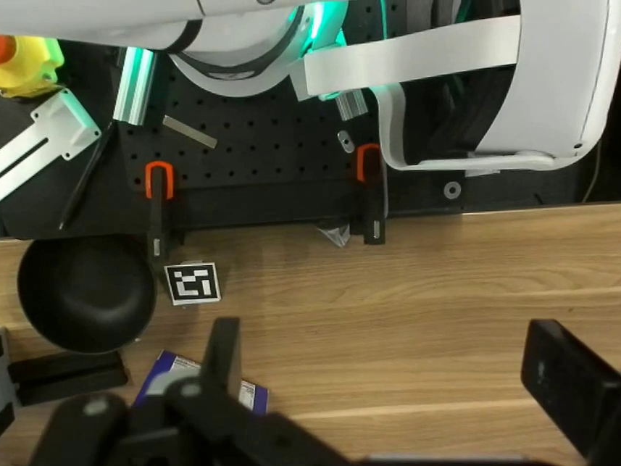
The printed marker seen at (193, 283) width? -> 2.6 in.
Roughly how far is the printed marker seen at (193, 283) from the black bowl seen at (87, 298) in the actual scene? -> 5.9 in.
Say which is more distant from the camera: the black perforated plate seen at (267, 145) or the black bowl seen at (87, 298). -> The black bowl.
